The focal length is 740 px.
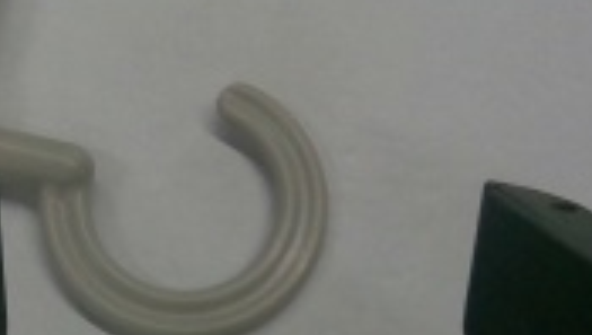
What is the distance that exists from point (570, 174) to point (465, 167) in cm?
2.4

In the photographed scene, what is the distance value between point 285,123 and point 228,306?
0.152 ft

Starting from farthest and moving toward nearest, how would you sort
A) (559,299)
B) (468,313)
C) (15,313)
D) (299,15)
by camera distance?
(299,15), (15,313), (468,313), (559,299)

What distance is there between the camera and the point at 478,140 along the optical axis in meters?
0.185

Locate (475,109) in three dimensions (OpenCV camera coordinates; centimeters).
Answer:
(4.2, -1.4, 18.9)

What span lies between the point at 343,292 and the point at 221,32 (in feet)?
0.245

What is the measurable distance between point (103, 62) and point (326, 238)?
0.237 ft

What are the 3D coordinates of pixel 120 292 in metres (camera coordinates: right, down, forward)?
(-0.039, 0.027, 0.157)

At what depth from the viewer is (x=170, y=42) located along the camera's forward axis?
0.190 m

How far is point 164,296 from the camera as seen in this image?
157mm

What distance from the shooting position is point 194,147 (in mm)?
177

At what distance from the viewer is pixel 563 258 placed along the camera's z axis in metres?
0.088

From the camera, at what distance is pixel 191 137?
178 millimetres

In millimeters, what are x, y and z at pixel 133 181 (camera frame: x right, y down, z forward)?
(-39, 3, 172)

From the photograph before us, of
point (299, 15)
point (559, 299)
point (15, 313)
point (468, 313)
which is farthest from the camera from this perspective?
point (299, 15)

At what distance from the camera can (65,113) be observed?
7.01 inches

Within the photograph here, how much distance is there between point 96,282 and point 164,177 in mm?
31

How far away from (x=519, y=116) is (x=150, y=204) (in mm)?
91

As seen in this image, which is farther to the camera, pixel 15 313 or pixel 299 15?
pixel 299 15

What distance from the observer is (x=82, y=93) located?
18.1 cm

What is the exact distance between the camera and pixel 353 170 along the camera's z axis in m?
0.179
